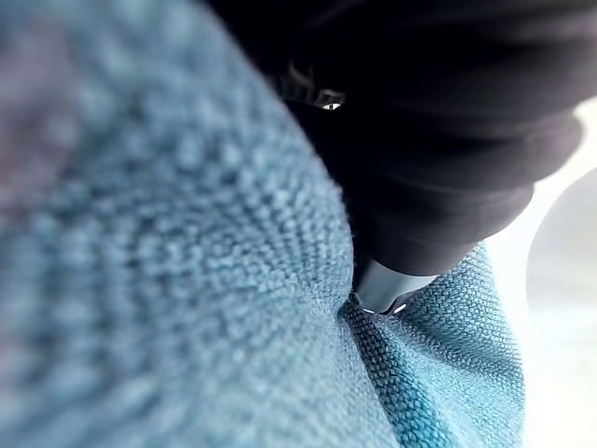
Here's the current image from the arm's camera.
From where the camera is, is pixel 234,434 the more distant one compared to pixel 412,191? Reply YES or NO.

NO

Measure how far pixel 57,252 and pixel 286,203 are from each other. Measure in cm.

5.1

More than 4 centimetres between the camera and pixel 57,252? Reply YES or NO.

YES

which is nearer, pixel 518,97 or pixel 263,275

pixel 518,97

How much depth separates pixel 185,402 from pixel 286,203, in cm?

2.1

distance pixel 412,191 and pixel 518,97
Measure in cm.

2.5

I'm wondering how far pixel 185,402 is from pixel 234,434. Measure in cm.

1.0

